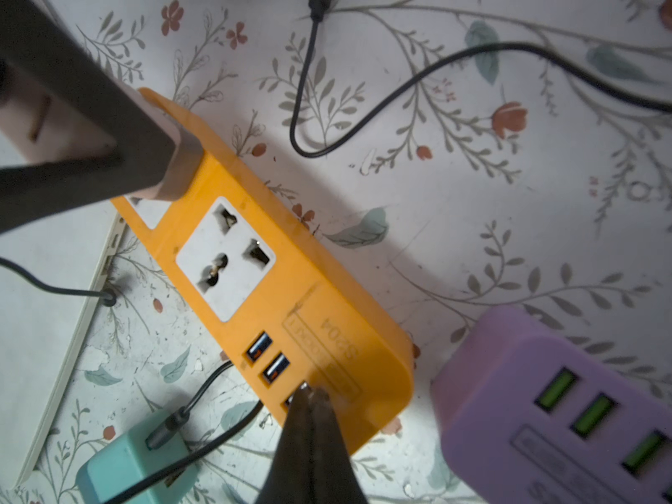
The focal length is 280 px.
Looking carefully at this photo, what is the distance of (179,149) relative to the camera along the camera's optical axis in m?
0.093

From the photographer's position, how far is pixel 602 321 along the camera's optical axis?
4.16 inches

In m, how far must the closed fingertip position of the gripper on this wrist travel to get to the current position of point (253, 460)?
0.072

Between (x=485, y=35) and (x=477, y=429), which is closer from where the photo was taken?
(x=477, y=429)

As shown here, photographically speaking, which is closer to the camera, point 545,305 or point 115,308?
point 545,305

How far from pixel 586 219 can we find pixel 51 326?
269 mm

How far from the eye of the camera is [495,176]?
0.367 ft

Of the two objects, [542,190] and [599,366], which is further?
[542,190]

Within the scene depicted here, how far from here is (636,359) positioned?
104 millimetres

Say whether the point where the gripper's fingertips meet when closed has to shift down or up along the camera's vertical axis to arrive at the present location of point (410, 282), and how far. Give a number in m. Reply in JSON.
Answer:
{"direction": "up", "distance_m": 0.038}

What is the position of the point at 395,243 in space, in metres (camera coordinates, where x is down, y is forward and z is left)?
(-0.003, 0.121, -0.024)

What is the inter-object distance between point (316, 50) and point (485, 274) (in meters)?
0.115

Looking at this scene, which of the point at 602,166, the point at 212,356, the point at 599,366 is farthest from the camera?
the point at 212,356

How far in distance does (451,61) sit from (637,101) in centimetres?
6.0

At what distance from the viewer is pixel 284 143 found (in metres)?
0.131

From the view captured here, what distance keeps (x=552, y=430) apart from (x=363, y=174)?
9.8cm

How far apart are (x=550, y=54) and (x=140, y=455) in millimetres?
230

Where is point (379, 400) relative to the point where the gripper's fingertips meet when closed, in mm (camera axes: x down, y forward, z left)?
(-5, -2, -22)

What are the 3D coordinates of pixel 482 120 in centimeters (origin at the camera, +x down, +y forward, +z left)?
(-4.7, 11.2, -5.5)

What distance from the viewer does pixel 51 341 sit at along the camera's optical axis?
0.513 ft

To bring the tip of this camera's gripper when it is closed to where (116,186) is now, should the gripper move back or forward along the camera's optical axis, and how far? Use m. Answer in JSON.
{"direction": "back", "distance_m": 0.020}

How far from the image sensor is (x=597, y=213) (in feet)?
0.345

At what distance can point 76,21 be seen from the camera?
162mm

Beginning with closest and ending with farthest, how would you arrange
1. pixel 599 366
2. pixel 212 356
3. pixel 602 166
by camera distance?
pixel 599 366, pixel 602 166, pixel 212 356

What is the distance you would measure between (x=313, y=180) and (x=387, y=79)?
0.162 feet

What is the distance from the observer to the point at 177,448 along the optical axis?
0.142m

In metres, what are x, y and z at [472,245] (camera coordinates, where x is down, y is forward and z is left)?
(-0.002, 0.114, -0.052)
